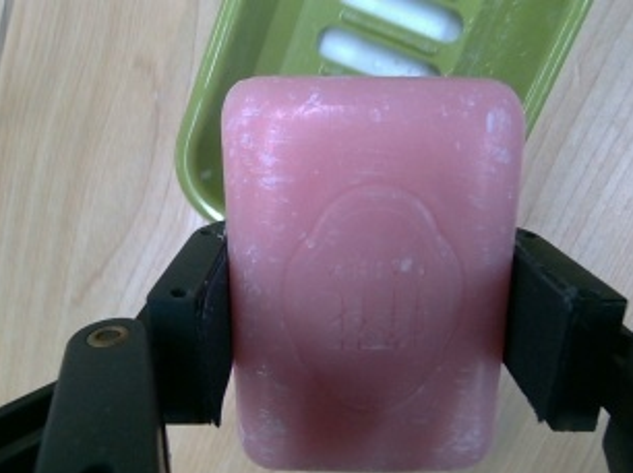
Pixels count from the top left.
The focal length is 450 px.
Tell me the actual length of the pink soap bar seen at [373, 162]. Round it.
approximately 7 centimeters
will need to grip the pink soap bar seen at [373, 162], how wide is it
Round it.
approximately 5 centimeters
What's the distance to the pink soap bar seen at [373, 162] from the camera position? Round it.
approximately 7 centimeters
